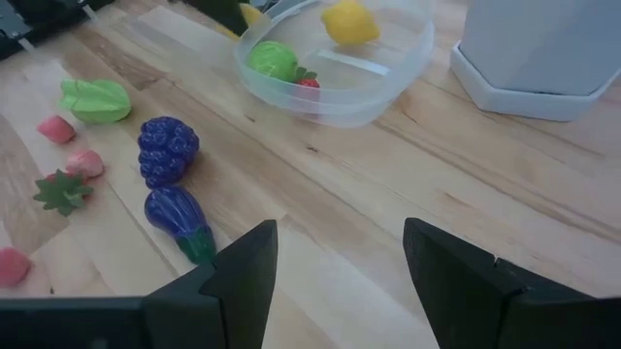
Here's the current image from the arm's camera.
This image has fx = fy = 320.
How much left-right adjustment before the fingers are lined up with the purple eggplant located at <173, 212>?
11.2 cm to the left or so.
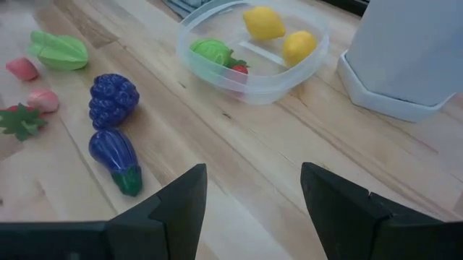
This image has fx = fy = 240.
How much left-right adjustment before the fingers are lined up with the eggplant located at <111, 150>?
12.2 cm to the left or so.
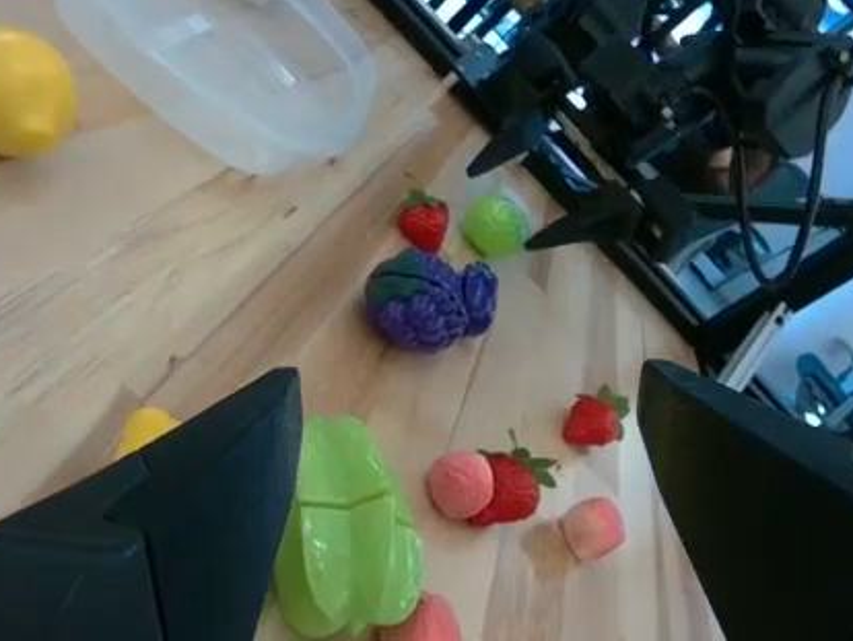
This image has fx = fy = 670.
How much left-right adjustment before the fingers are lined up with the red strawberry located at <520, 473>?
4.3 cm to the right or so.
